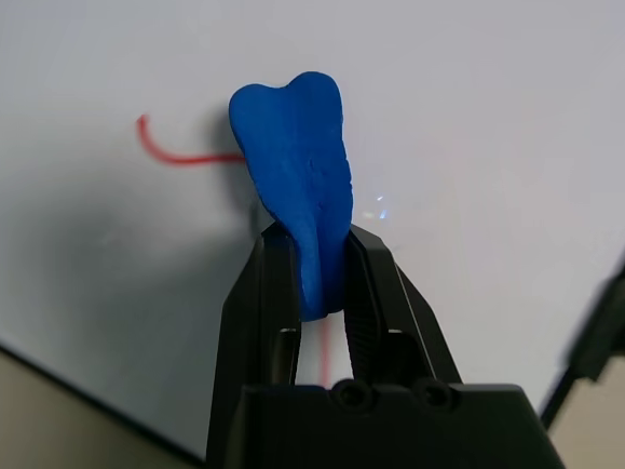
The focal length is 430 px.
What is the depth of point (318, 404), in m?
0.06
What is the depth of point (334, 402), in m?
0.06
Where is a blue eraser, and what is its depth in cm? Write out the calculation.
Position in the image: (296, 173)
Opposite edges: (280, 86), (329, 312)
Size in the image = √((329 − 280)² + (312 − 86)²) = 231 px
True size ≈ 6.5 cm
Distance = focal length × true size ÷ size in the image = 430 × 6.5 ÷ 231 = 12.1 cm
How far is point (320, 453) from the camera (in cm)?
5.7
